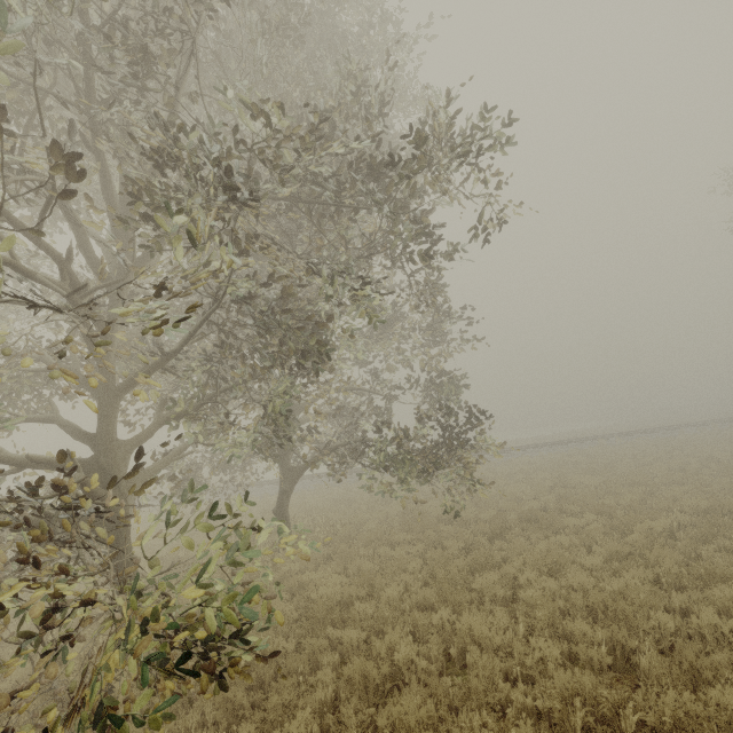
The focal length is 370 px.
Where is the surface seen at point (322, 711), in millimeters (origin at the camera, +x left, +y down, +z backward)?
(601, 4704, -4992)

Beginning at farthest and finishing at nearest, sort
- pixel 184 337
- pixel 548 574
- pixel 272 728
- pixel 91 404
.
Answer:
pixel 548 574 → pixel 184 337 → pixel 272 728 → pixel 91 404

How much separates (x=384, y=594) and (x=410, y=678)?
1.97 meters

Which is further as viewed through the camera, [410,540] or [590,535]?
[410,540]

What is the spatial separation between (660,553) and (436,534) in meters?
5.79

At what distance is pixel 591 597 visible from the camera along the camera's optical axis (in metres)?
6.33

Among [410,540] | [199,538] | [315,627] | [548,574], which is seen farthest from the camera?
[199,538]

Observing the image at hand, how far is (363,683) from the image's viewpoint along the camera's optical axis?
16.7 ft

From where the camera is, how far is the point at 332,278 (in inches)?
204

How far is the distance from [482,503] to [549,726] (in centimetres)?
1002

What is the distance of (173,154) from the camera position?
13.1ft

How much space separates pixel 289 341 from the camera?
6227mm

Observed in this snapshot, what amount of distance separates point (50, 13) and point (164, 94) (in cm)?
140

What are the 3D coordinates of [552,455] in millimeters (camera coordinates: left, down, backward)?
(-12513, 5968, -24641)

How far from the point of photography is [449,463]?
10.4m

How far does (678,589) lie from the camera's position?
7.05 metres

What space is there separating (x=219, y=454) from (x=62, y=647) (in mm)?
11513

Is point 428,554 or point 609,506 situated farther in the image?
point 609,506

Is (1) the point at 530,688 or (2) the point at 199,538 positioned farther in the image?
(2) the point at 199,538

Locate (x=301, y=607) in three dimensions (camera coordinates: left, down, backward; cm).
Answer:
(142, 528, -803)

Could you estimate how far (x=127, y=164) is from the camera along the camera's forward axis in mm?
5301

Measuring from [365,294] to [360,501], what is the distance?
47.1 ft

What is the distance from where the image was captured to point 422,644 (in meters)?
5.97
